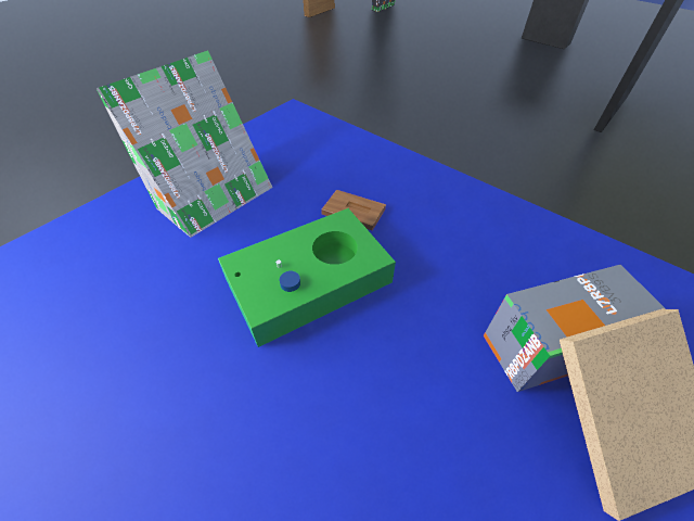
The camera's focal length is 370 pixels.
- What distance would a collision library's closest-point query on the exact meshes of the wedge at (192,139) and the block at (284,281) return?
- approximately 8.4 cm
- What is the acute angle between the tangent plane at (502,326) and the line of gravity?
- approximately 0 degrees
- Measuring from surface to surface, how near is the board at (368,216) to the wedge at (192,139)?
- approximately 8.6 cm
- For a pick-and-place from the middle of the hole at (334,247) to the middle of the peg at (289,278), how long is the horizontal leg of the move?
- approximately 6.4 cm
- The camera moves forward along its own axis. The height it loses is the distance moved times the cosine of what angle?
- approximately 41 degrees
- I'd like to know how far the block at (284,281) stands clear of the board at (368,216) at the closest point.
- approximately 1.0 cm
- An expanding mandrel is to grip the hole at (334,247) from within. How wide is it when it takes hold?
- approximately 4.7 cm
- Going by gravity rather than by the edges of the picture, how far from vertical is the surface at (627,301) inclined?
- approximately 90 degrees
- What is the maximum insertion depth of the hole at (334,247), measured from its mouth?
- approximately 2.1 cm
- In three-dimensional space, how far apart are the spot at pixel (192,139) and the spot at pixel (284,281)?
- approximately 21.5 cm
